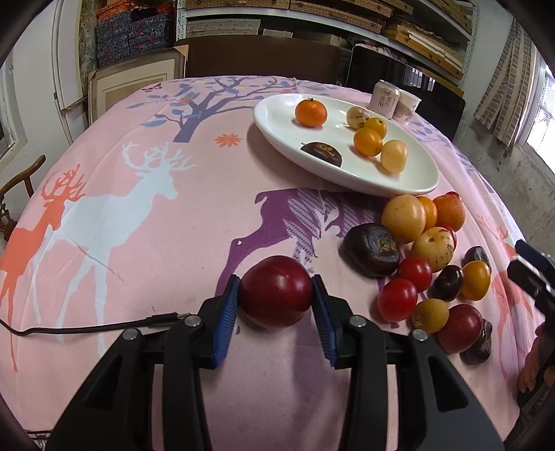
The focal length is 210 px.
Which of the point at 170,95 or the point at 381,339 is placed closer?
the point at 381,339

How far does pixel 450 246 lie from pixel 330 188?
0.415ft

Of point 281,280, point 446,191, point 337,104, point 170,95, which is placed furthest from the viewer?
point 170,95

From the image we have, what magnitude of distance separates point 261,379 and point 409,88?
2685 millimetres

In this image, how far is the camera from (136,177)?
0.591 feet

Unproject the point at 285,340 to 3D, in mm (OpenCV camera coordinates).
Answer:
(7, 65, 113)

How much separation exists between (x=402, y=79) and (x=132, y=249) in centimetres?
306.3

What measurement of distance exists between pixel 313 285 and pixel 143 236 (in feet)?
0.421

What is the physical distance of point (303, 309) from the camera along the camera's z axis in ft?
0.333

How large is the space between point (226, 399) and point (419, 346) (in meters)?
0.098

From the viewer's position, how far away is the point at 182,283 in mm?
127

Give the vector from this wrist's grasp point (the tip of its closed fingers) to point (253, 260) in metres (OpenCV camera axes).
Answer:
(-0.014, -0.013, 0.015)

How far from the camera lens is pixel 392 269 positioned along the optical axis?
136 mm

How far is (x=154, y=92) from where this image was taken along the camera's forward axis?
0.381 meters

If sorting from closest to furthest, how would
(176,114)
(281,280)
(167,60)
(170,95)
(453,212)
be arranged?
(281,280) < (453,212) < (176,114) < (170,95) < (167,60)

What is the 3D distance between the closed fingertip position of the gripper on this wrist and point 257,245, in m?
0.034

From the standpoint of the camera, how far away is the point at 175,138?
0.238 m

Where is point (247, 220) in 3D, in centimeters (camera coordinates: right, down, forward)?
(-2.1, -0.7, 16.7)

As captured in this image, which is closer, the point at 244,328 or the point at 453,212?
the point at 244,328

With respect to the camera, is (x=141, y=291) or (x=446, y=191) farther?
(x=446, y=191)

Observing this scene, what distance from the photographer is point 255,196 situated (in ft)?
0.608

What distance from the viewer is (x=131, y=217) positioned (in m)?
0.150

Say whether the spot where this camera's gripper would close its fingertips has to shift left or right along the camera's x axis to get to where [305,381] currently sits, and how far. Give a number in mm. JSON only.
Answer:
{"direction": "right", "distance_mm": 18}

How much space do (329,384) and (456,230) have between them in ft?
0.650

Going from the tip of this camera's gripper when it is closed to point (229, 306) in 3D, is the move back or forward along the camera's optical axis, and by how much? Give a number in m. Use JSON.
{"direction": "back", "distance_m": 0.037}

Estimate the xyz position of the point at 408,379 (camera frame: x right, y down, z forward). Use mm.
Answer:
(47, 52, 49)

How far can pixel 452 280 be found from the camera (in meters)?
0.122
